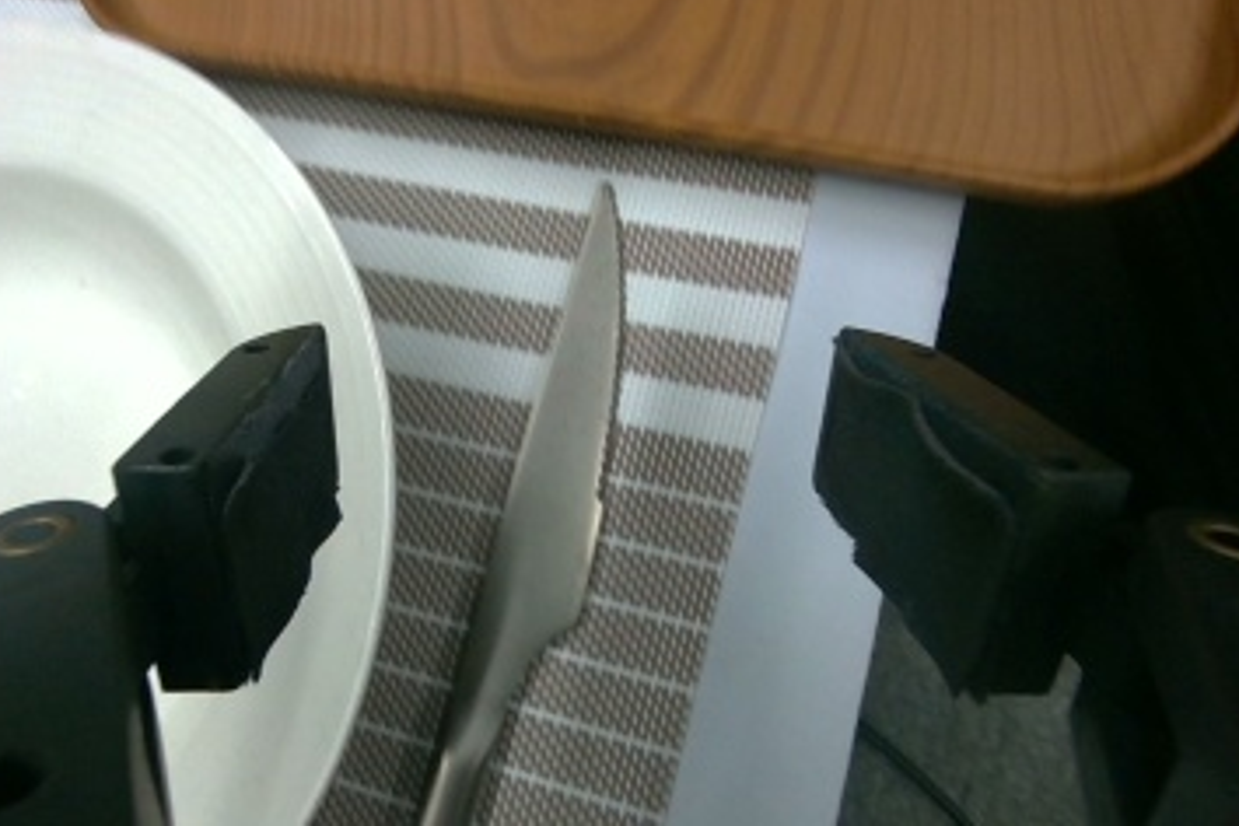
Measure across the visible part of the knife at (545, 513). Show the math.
Physical size ≈ 2.1 cm
Opposite edges: (504, 501), (598, 529)
Size in the image = √((598 − 504)² + (529 − 501)²) = 98 px
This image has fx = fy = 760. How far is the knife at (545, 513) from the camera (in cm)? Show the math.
Depth = focal length × physical size ÷ size in the image = 760 × 2.1 ÷ 98 = 16.3 cm
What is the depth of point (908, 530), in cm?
8.9
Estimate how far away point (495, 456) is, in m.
0.17
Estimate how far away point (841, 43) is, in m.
0.17
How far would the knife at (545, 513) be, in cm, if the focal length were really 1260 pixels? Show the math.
Depth = focal length × physical size ÷ size in the image = 1260 × 2.1 ÷ 98 = 27.0 cm
